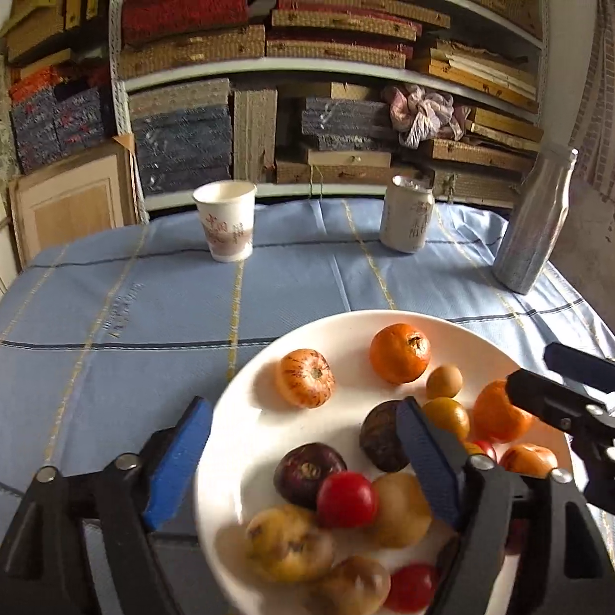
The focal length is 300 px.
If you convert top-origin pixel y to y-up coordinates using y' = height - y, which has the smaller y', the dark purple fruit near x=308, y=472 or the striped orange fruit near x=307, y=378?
The dark purple fruit.

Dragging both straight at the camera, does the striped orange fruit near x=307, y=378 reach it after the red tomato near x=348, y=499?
Yes.

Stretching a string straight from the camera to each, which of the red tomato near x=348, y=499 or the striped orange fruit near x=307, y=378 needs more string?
The striped orange fruit.

